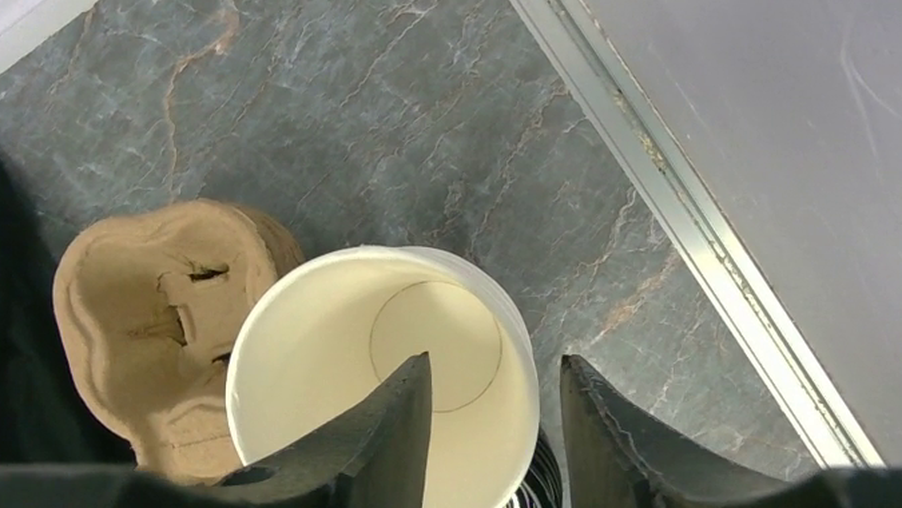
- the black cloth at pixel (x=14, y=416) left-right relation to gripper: left
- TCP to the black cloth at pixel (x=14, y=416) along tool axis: 58 mm
